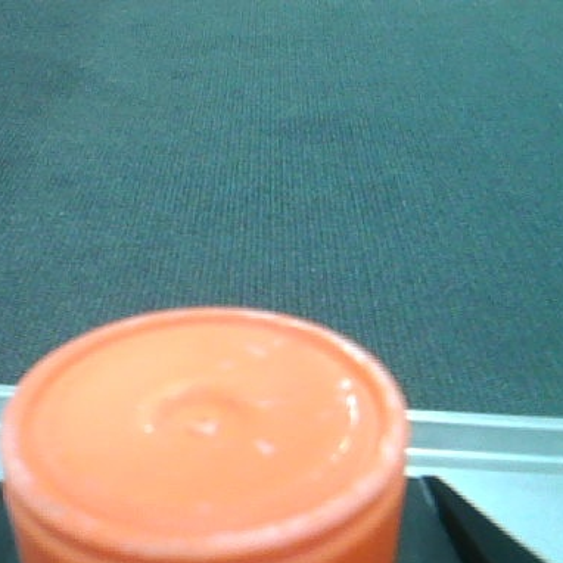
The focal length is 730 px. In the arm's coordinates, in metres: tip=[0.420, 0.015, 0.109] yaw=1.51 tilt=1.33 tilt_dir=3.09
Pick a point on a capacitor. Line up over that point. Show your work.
Capacitor: at (204, 444)
Spot straight below the gripper: (204, 510)
Offset right in the picture: about 0.000 m
Offset up in the picture: about -0.027 m (measured in the arm's xy plane; from this camera angle, the point appears above the landing spot)
Picture right, in the arm's axes = (cos(yaw), sin(yaw)) = (cos(1.51), sin(1.51)) = (0.061, 0.998)
Picture up, in the arm's axes = (-sin(yaw), cos(yaw)) = (-0.998, 0.061)
Move = offset right * picture right + offset up * picture up = 0.000 * (0.061, 0.998) + (-0.027) * (-0.998, 0.061) = (0.027, -0.002) m
Target = tip + move = (0.420, 0.015) + (0.027, -0.002) = (0.447, 0.013) m
Length of the move = sqrt(0.027^2 + (-0.002)^2) = 0.027 m
Lined up before the move (within 0.02 m)? 0.027 >= 0.02, so no
